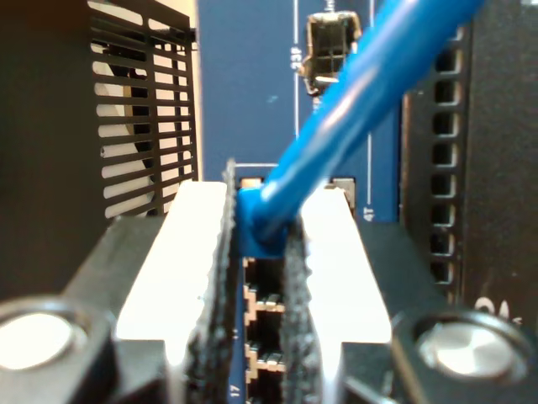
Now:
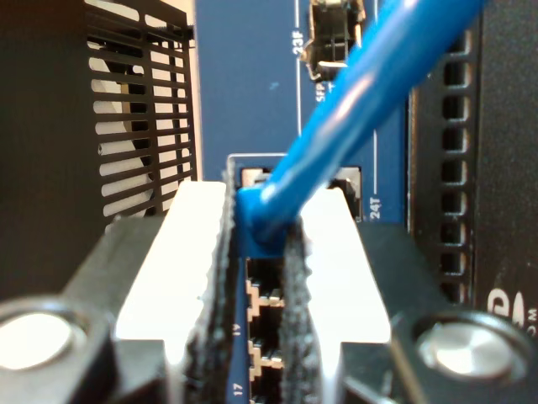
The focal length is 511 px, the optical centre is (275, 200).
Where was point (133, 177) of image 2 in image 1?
[135, 179]
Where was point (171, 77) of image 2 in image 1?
[174, 80]
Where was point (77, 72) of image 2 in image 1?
[81, 77]
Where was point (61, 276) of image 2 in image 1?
[63, 277]
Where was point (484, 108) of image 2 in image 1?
[473, 125]
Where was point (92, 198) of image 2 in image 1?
[94, 200]
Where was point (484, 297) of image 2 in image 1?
[471, 305]
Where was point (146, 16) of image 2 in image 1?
[150, 20]
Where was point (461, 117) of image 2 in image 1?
[451, 133]
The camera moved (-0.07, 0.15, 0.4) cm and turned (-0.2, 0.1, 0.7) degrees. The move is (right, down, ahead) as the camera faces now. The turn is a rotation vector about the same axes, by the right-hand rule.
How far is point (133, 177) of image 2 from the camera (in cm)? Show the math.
Same point in image 1: (135, 179)
Lens distortion: small
Corrected for the turn = (135, 179) rotated by (0.2, -0.1, -0.7) degrees = (134, 179)
Shift in y = 179 - 177 = 2 px, too small to triangulate
Estimated depth ~ 40.1 cm
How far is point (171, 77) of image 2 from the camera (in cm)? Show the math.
Same point in image 1: (174, 80)
Lens distortion: small
Corrected for the turn = (174, 80) rotated by (0.2, -0.1, -0.7) degrees = (172, 79)
Shift in y = 79 - 77 = 2 px, too small to triangulate
Estimated depth ~ 48.6 cm
